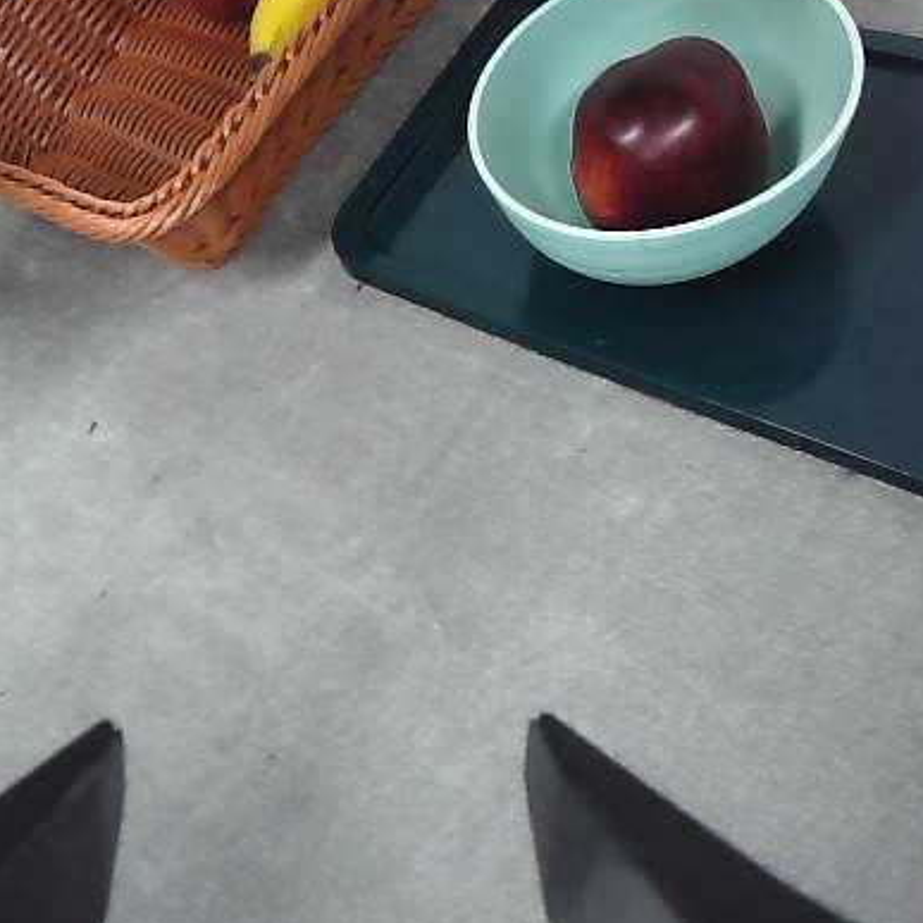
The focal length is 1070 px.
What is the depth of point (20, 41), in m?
0.509
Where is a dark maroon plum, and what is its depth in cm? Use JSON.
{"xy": [671, 134], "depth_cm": 33.9}
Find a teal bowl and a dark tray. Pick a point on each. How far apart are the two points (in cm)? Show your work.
Teal bowl: at (778, 34), depth ≈ 35.4 cm
Dark tray: at (921, 285), depth ≈ 34.2 cm
Offset in the image plane ≈ 9.4 cm
Depth offset = 35.4 − 34.2 = 1.2 cm
Total distance = √(offset in the image plane² + depth offset²) = √(9.4² + 1.2²) = 9.5 cm
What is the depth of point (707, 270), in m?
0.340
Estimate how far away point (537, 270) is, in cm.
39.6
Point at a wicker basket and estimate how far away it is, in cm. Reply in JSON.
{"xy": [137, 106], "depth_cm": 51.2}
